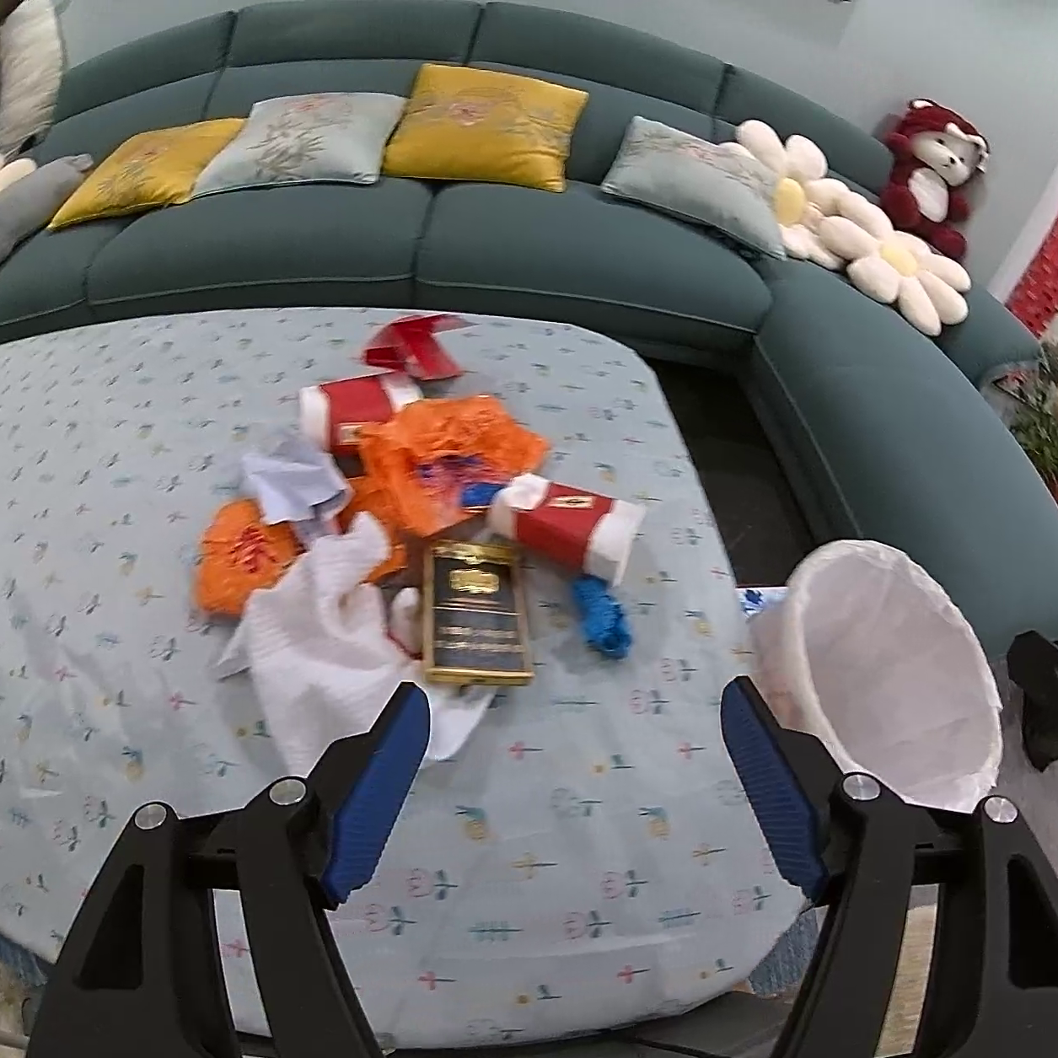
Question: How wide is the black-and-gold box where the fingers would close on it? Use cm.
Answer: 5.6 cm

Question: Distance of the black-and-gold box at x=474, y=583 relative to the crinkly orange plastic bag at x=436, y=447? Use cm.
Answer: 9.4 cm

